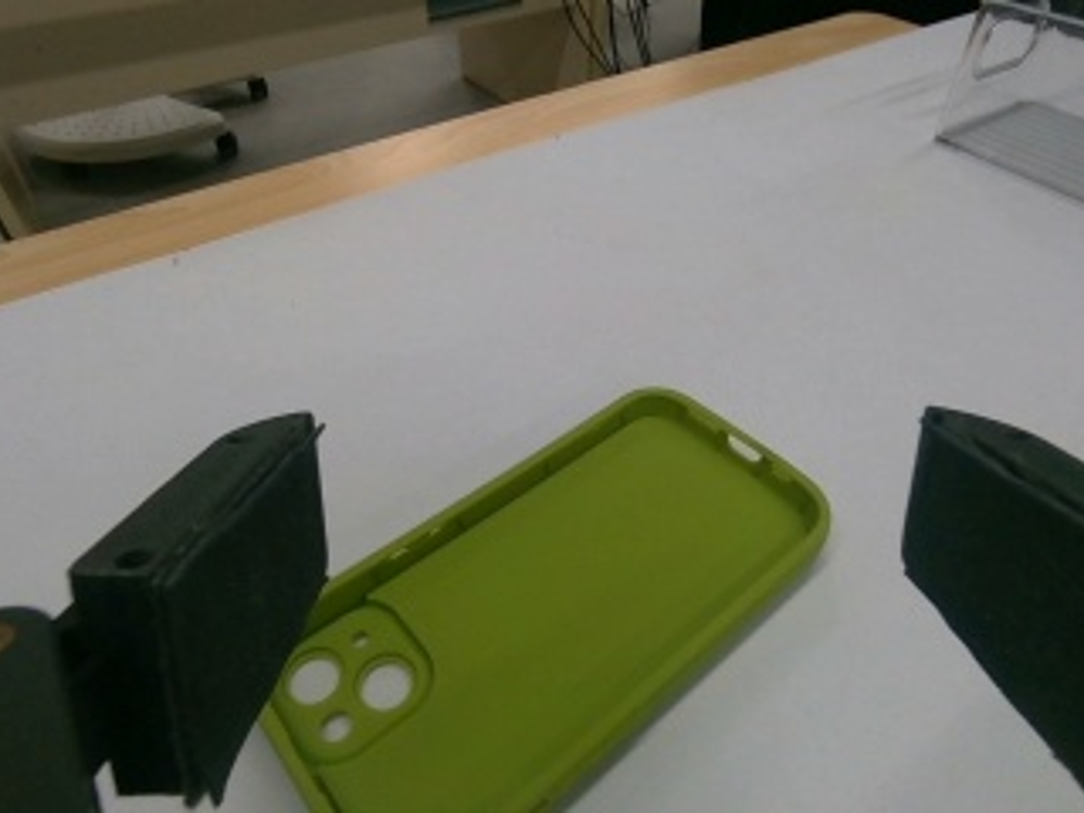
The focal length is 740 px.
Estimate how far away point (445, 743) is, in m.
0.172
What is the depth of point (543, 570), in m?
0.205
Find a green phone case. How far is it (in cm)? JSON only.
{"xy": [509, 635], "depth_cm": 19.2}
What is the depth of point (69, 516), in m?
0.224
